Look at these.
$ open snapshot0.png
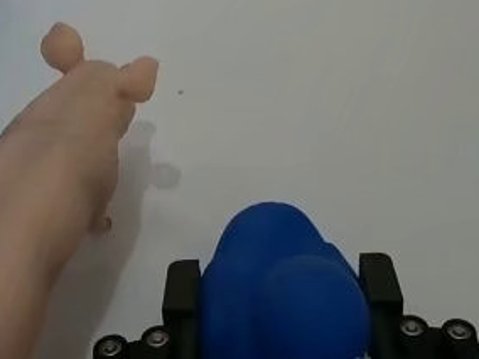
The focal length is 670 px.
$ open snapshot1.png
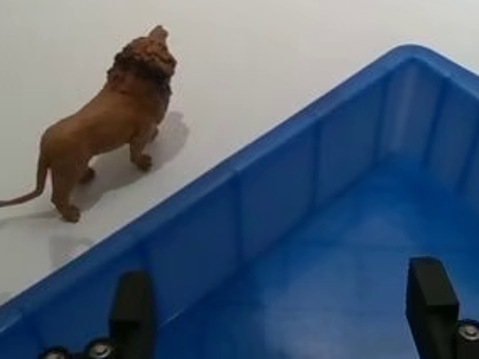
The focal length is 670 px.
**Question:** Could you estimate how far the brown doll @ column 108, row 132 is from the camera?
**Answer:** about 0.330 meters

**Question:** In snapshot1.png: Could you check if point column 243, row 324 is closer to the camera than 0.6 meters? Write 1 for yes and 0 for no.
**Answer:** 1

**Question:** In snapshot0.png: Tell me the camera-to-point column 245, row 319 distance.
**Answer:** about 0.152 meters

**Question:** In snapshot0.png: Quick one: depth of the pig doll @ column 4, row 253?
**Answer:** about 0.131 meters

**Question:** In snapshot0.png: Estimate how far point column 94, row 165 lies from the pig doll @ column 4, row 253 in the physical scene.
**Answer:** about 0.030 meters

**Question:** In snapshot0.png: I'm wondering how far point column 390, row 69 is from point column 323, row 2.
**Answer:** about 0.039 meters

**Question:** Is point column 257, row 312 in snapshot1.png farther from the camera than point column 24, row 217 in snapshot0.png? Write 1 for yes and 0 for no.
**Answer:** 1

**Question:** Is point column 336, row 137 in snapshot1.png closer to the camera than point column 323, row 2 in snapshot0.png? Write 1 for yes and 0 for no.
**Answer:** 0

